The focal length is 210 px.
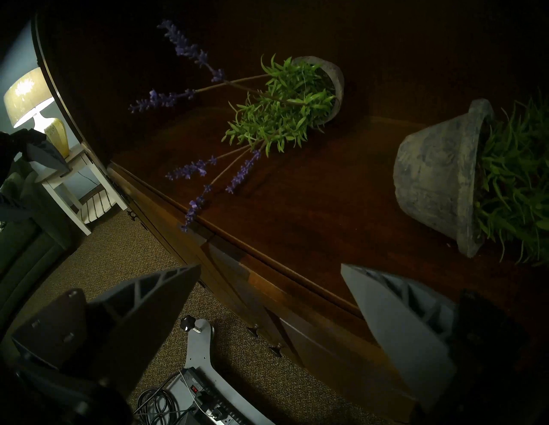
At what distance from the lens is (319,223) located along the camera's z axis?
18.2 cm

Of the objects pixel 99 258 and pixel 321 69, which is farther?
pixel 99 258

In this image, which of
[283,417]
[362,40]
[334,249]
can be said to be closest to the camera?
[334,249]

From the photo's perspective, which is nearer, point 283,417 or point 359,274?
point 359,274

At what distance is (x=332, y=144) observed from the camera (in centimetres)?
27.0

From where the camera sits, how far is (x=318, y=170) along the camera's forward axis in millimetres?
235

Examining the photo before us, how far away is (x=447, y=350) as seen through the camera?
4.6 centimetres

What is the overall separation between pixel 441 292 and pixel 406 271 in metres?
0.026

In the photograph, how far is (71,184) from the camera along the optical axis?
1.816m

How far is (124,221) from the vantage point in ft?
5.157

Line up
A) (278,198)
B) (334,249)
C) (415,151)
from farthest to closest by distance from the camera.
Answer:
(278,198)
(334,249)
(415,151)

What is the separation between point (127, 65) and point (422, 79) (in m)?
0.578

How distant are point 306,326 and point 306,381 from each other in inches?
28.70

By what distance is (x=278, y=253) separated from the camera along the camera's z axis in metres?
0.170

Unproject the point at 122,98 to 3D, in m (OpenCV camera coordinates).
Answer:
(-0.340, -0.259, 0.420)

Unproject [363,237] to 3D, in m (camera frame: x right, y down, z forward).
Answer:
(0.073, 0.021, 0.162)

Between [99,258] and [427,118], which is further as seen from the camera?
[99,258]

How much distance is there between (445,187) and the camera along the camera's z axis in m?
0.105

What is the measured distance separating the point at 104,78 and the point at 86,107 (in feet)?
0.249

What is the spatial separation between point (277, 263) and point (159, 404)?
88.8 centimetres

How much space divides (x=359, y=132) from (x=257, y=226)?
0.204 meters

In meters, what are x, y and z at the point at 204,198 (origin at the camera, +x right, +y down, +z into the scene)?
(-0.078, -0.014, 0.241)

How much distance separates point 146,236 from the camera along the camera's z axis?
54.46 inches
